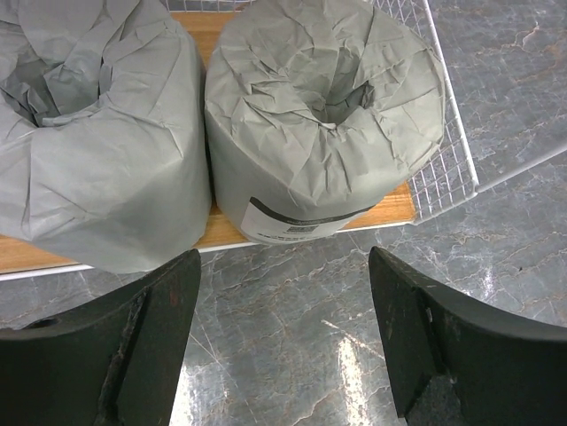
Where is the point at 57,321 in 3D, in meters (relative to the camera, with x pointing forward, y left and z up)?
(0.076, 0.051, -0.024)

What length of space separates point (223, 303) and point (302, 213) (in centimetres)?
11.8

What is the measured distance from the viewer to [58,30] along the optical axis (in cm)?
13.0

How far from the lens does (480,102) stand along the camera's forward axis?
1.043ft

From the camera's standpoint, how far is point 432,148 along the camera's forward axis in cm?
14.7

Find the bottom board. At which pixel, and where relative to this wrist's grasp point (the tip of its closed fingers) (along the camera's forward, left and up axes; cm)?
(390, 209), offset (11.0, -7.8, 2.2)

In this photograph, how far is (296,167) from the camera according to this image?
0.131 metres

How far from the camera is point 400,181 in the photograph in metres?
0.147

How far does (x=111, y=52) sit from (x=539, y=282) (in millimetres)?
330

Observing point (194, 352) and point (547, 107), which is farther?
point (547, 107)

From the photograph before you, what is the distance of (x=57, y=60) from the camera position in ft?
0.441

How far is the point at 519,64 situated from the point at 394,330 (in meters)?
0.350

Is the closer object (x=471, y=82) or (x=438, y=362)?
(x=438, y=362)

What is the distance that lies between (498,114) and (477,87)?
0.032 meters

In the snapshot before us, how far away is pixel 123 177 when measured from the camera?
12.1 cm

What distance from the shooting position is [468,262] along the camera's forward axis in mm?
272

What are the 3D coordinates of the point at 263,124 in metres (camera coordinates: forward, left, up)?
(0.131, 0.009, 0.034)

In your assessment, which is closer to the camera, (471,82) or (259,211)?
(259,211)

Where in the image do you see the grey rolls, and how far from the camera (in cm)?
(292, 181), 13.1 cm
